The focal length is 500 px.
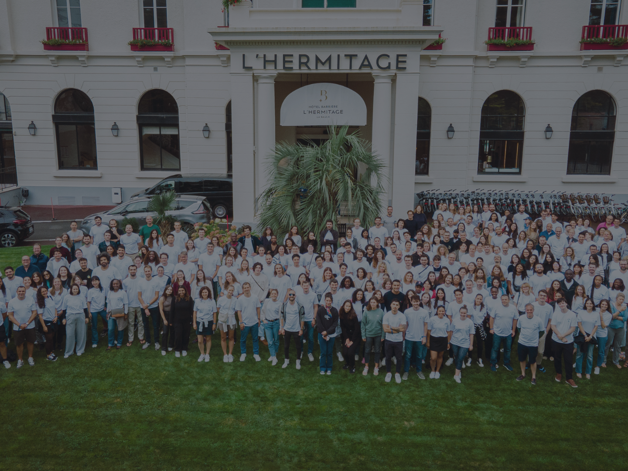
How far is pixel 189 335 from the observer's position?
10890mm

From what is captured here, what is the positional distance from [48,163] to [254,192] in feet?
46.3

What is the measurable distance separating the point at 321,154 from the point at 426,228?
3541 millimetres

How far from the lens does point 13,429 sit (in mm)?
7978

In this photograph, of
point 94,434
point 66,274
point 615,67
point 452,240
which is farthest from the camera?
point 615,67

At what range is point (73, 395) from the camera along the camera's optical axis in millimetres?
8927

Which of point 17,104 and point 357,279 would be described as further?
point 17,104

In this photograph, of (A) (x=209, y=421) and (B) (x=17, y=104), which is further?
(B) (x=17, y=104)

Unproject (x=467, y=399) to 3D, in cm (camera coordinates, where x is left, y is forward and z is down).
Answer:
(-273, 896, 293)

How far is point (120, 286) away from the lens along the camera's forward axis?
1022cm

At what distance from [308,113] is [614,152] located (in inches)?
613

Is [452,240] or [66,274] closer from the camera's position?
[66,274]

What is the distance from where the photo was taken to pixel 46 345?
33.0 feet

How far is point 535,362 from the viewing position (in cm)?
960

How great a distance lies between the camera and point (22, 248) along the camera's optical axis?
17.0 meters

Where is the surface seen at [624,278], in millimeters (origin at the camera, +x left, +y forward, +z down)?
(-6553, 10619, 915)

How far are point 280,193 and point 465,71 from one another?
13282mm

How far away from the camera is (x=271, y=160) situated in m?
16.3

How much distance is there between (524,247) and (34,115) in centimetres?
2351

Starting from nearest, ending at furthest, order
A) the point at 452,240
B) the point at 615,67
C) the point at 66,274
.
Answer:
the point at 66,274, the point at 452,240, the point at 615,67

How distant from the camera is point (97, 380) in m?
9.37

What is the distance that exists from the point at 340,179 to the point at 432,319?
5.55 m

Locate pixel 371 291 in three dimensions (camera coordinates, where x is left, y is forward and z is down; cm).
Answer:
(-112, 977, 109)
